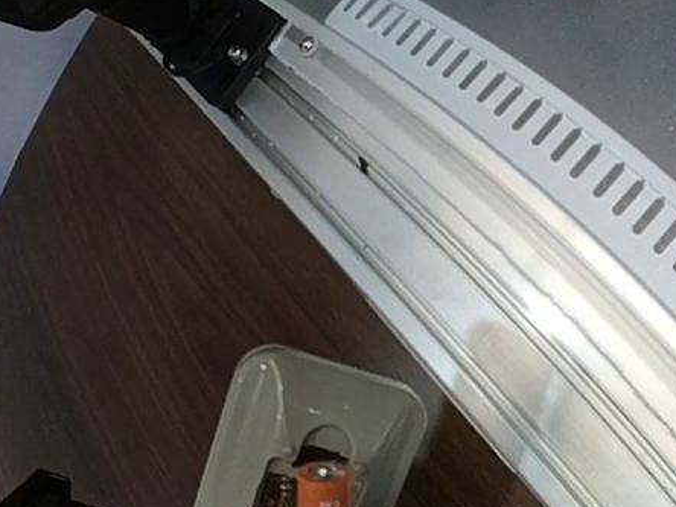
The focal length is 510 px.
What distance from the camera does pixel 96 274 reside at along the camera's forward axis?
352mm

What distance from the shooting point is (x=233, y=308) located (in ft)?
0.911

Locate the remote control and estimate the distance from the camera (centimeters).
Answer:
(276, 420), 11.0 centimeters

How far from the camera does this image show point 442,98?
22.9cm

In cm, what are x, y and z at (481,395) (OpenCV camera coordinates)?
(6.1, 5.9, 20.3)

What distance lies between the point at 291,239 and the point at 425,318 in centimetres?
8.3

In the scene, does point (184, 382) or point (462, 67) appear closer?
point (462, 67)

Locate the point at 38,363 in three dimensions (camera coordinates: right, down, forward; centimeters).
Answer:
(-26.1, 9.4, 38.7)

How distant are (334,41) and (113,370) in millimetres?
260

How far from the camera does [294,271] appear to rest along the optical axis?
10.24 inches

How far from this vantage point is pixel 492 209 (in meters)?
0.211

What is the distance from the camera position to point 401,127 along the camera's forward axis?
23.9cm

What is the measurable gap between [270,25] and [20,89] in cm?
34.4

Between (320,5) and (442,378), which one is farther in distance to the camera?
(320,5)

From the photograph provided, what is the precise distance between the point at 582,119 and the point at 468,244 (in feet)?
0.241

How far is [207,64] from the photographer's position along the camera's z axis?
0.301 m

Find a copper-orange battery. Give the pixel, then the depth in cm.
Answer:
[325,503], 8.7 cm

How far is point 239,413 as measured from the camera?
112mm

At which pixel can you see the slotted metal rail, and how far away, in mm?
[550, 274], 195 mm

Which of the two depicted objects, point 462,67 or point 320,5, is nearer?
point 462,67
